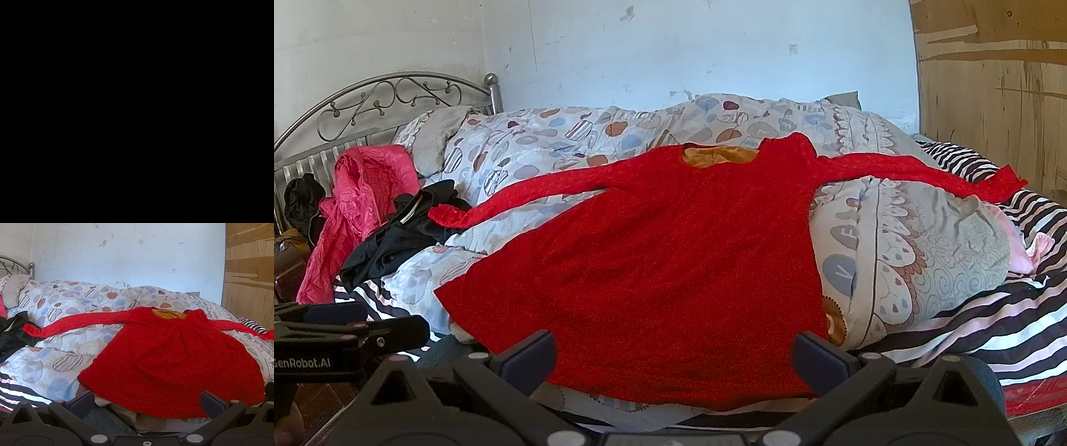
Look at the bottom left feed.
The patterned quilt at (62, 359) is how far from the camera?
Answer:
15.3 inches
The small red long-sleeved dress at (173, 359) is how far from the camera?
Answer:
14.1 inches
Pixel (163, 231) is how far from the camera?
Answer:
60.7 inches
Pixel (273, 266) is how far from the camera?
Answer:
32.2 inches
